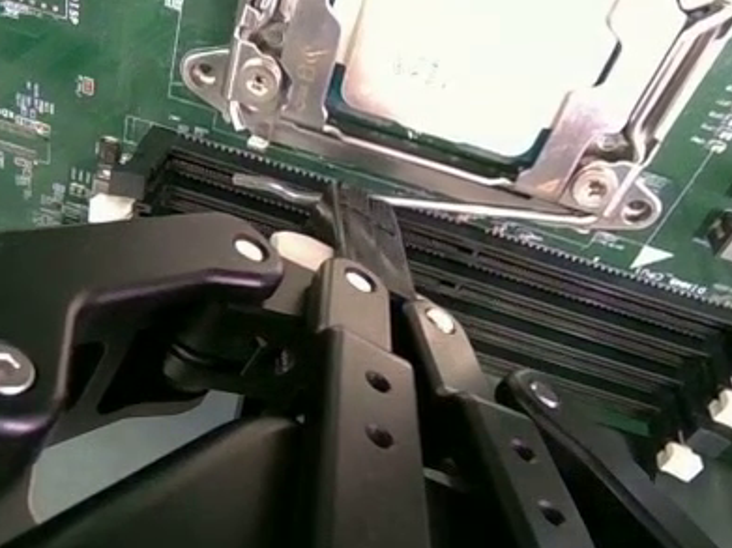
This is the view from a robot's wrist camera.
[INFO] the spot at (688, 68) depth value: 0.14 m
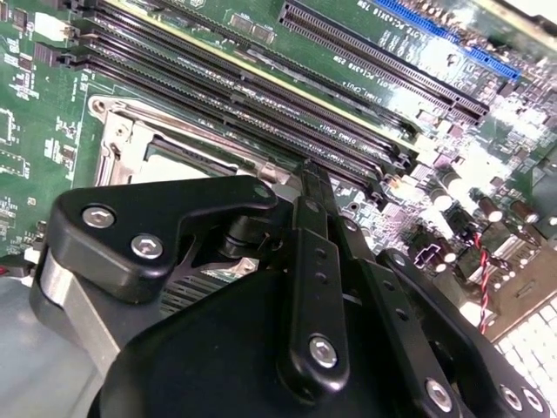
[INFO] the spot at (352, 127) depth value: 0.15 m
